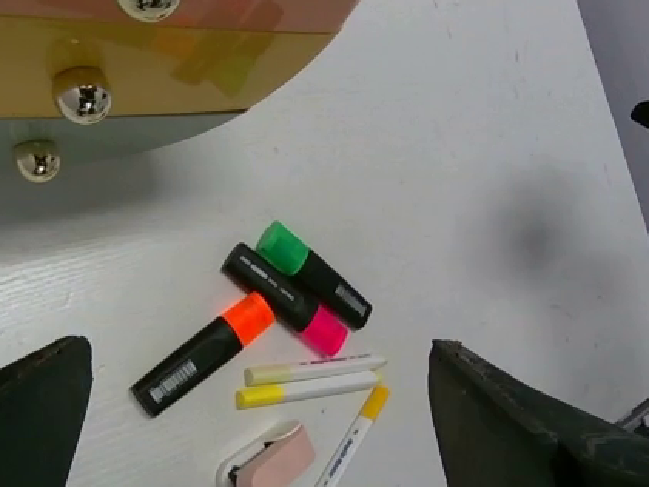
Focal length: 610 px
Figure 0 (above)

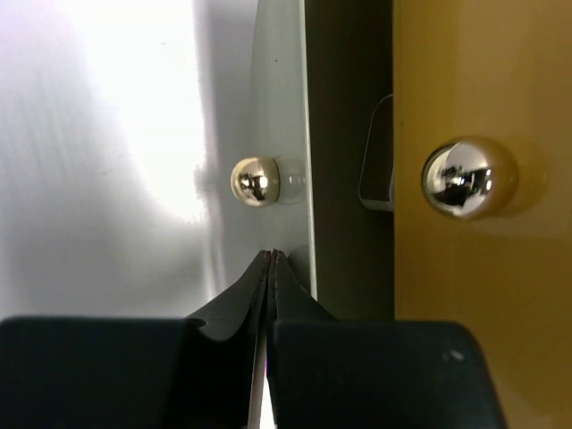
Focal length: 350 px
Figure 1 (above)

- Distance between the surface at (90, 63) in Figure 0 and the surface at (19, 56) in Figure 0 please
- About 27 millimetres
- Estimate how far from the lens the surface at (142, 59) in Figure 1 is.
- About 184 millimetres
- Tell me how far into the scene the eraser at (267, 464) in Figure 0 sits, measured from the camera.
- About 360 millimetres
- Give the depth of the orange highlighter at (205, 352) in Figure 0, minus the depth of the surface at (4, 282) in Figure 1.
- 205 millimetres
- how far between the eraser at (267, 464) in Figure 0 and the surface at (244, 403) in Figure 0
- About 47 millimetres
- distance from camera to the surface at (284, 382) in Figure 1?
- About 31 millimetres
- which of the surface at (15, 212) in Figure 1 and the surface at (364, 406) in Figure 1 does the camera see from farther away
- The surface at (15, 212) in Figure 1
